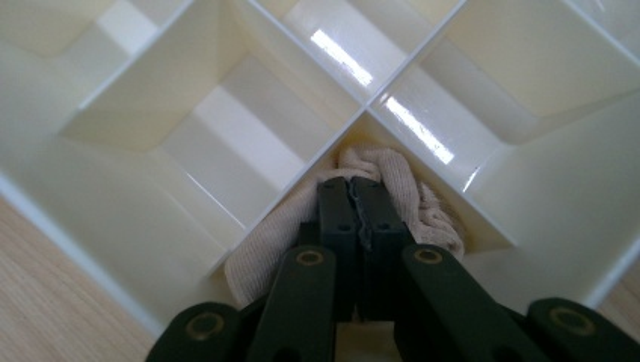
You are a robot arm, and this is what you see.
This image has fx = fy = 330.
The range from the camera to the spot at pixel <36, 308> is 13 cm.
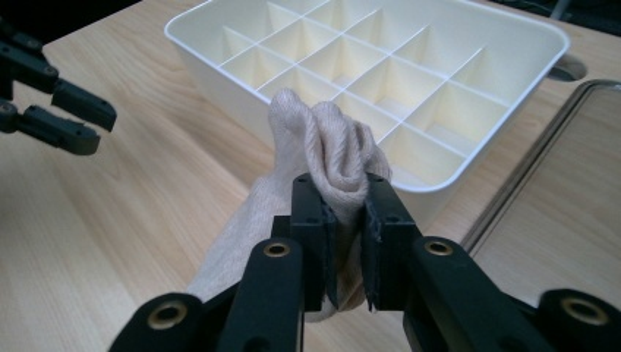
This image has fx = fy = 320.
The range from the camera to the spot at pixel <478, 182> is 26 cm.
